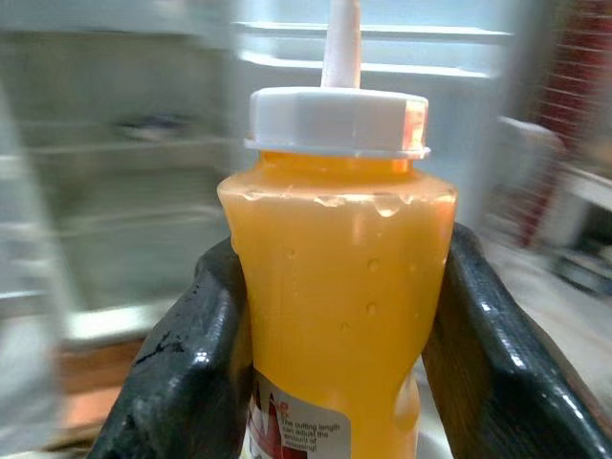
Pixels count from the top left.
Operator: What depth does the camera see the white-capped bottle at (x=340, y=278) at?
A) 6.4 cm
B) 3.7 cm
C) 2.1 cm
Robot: A
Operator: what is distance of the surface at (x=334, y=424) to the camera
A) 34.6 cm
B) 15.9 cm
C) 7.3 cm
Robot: C
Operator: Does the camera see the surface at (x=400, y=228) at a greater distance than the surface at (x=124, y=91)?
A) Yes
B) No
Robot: B
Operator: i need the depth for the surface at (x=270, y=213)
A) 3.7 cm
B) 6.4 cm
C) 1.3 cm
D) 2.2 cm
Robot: B
